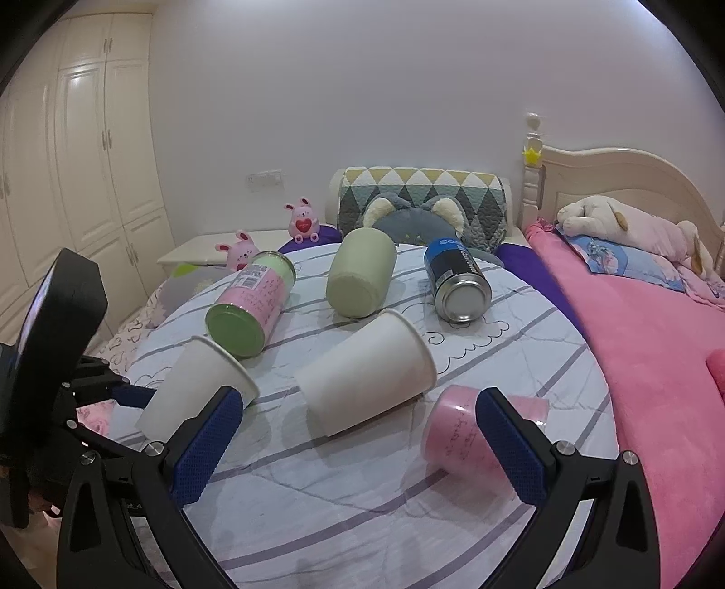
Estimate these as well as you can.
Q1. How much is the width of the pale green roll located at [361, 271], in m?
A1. 0.068 m

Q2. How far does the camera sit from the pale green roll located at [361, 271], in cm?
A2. 29.1 cm

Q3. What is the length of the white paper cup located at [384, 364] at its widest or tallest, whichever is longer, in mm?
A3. 85 mm

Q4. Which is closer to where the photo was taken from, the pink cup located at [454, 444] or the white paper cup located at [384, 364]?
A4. The pink cup

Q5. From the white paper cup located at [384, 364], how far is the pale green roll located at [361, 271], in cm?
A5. 13.7 cm

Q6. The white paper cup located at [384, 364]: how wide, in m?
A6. 0.057 m

